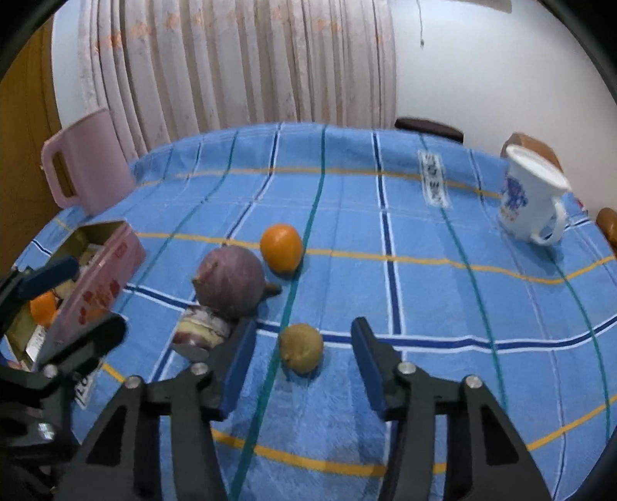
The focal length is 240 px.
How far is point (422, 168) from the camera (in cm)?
27.2
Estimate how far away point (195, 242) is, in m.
0.23
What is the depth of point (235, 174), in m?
0.34
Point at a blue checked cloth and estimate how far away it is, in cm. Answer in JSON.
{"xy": [466, 298], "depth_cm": 15.1}
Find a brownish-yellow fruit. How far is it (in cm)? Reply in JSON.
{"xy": [300, 343], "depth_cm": 12.3}
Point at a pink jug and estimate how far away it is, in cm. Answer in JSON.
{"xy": [108, 174], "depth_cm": 33.2}
